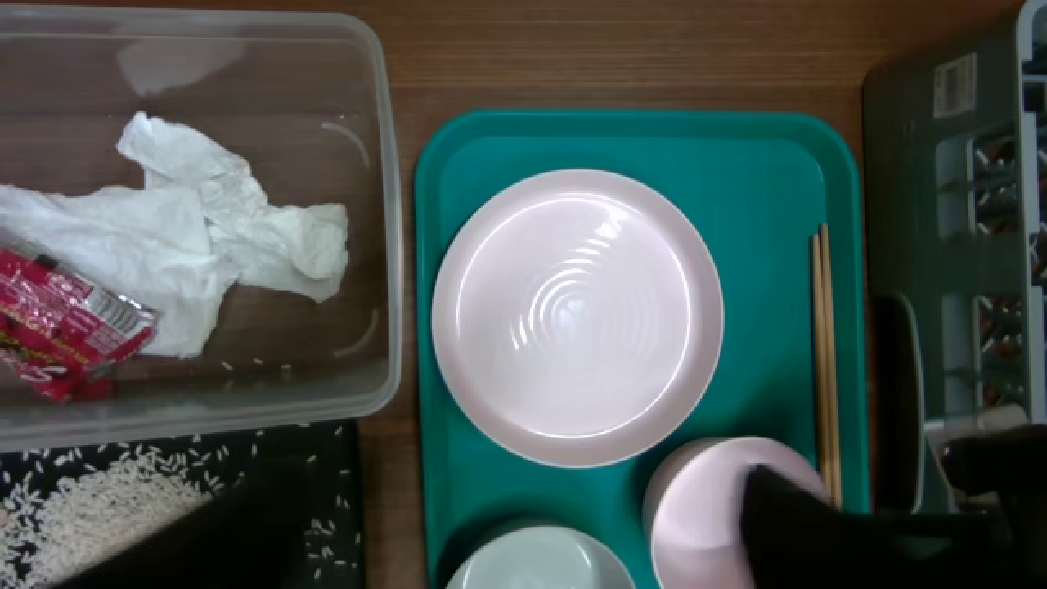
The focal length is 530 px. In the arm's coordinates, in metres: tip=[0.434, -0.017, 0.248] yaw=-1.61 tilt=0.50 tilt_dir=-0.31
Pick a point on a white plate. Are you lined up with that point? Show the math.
White plate: at (579, 300)
Going straight down, the gripper lands at: (464, 360)
Error right in the image ≈ 0.075 m
Error up in the image ≈ 0.039 m
Image right, in the arm's axes = (cos(yaw), sin(yaw)) = (cos(-1.61), sin(-1.61)) = (-0.039, -0.999)
Image up, in the arm's axes = (-sin(yaw), cos(yaw)) = (0.999, -0.039)
Move = error right * image right + error up * image up = 0.075 * (-0.039, -0.999) + 0.039 * (0.999, -0.039) = (0.036, -0.076) m
Goal = tip + move = (0.434, -0.017) + (0.036, -0.076) = (0.470, -0.093) m
Distance to move = sqrt(0.036^2 + (-0.076)^2) = 0.084 m
Lined up (within 0.02 m)? 0.084 >= 0.02, so no
